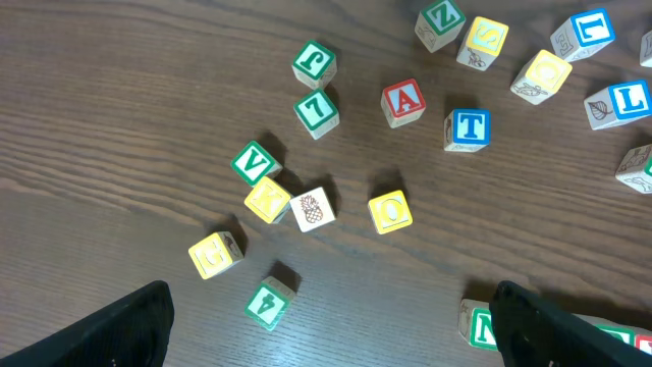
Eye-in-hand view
> Quick one: gripper-relative move to the yellow block @ <487, 31>, all three components (cm)? Leave out the unit. Positive means left and up and forward.
[-13.9, 6.6, 24.6]
> Tell me the gap between the fingertips and the yellow-faced cube @ <388, 207>. (in cm) Leave out the unit.
18.7
> Please report the distance between the lens and the blank yellow cube @ <216, 254>. (in cm) Leave out the unit.
28.0
> How far to the left or right of where the gripper is pointing is the blank yellow cube @ <216, 254> (cm)? Leave out the unit. Use signs: + is left.
9.5
